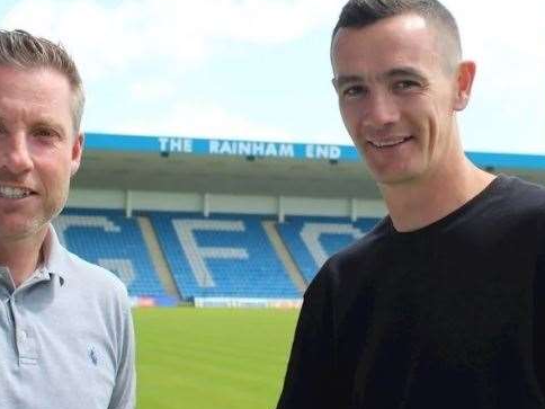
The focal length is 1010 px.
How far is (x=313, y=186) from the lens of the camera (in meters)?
56.5

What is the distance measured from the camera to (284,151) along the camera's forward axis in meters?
48.5

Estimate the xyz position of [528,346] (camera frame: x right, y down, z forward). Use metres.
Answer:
(0.55, 0.30, 2.14)

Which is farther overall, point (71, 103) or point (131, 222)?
point (131, 222)

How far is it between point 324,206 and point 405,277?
185ft

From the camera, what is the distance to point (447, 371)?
2173mm

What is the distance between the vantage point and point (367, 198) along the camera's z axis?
194 ft

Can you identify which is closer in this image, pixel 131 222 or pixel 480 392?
pixel 480 392

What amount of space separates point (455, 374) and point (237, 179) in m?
52.4

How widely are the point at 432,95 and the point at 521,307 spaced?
54cm

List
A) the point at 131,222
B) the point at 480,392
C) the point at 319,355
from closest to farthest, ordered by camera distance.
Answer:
the point at 480,392 < the point at 319,355 < the point at 131,222

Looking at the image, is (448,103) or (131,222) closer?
(448,103)

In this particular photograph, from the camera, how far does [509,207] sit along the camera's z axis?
7.37 ft

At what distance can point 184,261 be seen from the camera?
2033 inches

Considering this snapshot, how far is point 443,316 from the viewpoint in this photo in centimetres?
220

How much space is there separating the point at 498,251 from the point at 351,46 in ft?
1.91

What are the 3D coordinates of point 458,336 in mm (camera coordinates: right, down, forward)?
(403, 285, 2177)

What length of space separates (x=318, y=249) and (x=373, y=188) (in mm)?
4789

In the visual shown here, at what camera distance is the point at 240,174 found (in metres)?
53.3

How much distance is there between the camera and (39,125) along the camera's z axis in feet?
7.80

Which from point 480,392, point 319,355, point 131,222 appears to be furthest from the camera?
point 131,222

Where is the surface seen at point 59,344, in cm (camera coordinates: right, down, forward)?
(-50, 32, 234)

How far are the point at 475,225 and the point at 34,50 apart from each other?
43.2 inches
